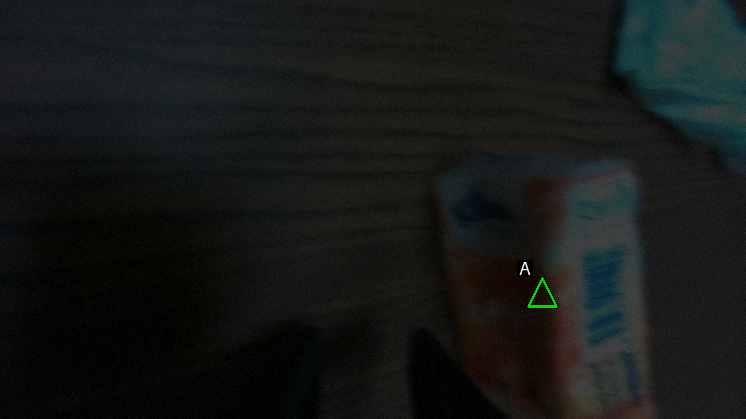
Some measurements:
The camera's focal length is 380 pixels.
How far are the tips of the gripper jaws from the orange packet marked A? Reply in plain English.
4.5 cm in a straight line.
